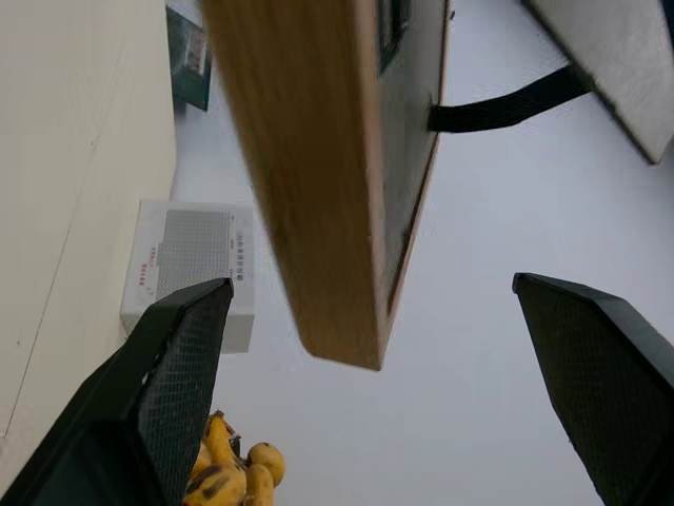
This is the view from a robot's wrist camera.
Q: Checking: how far is pixel x=144, y=276 from my camera right now? A rough figure will do.
A: I'd say 458 millimeters.
Q: Find the distance between pixel x=622, y=329 and the camera. A rough figure will do.
A: 69 millimeters, roughly.
Q: What's the 3D distance pixel x=622, y=329 to pixel x=117, y=105? A rough figure will do.
A: It comes to 446 millimeters.
Q: Check if pixel x=637, y=417 is closer to camera than pixel x=117, y=105. (yes/no)
A: yes
Q: Which is at a greater distance from the camera, pixel x=141, y=460 or pixel x=530, y=304?
A: I'd go with pixel x=530, y=304.
